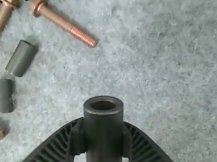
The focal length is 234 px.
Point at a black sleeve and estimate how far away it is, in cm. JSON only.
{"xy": [102, 116], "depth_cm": 11.2}
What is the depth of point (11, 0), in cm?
23.3
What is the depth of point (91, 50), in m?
0.235
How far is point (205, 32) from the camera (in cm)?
21.8
